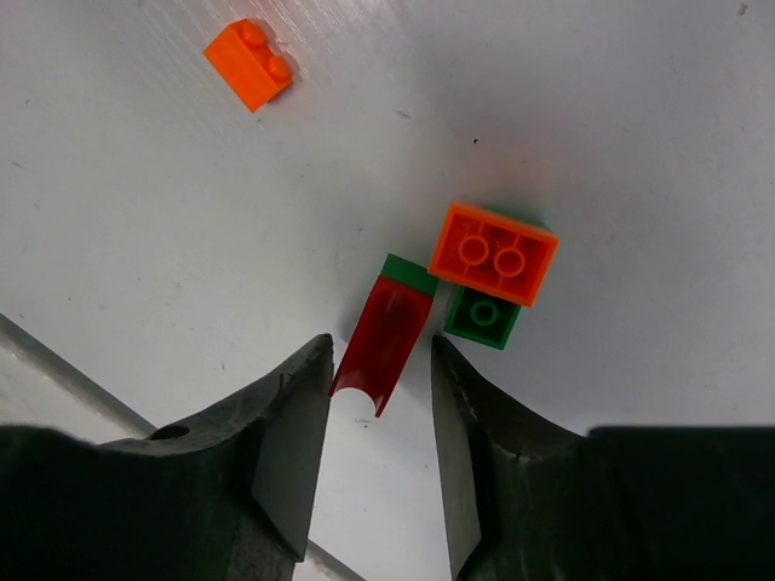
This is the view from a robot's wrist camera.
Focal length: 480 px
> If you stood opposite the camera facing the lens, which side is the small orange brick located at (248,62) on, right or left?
Right.
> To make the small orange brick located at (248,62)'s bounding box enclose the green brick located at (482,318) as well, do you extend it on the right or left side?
Right.
